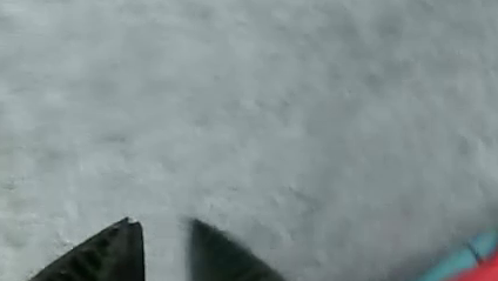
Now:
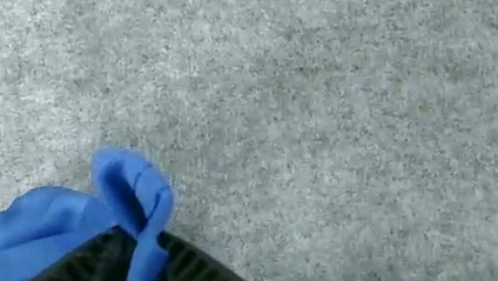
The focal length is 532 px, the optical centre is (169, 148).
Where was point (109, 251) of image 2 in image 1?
on the gripper
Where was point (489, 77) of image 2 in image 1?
out of view
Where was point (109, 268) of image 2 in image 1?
on the gripper
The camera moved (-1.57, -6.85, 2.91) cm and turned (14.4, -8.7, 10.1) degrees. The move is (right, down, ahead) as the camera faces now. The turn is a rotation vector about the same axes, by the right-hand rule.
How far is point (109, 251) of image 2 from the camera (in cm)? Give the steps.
In image 1: it moves with the camera, so can't triangulate
Depth by eye ≈ 12.3 cm
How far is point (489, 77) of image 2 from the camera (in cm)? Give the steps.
In image 1: out of view, so can't triangulate
Depth by eye ≈ 23.1 cm
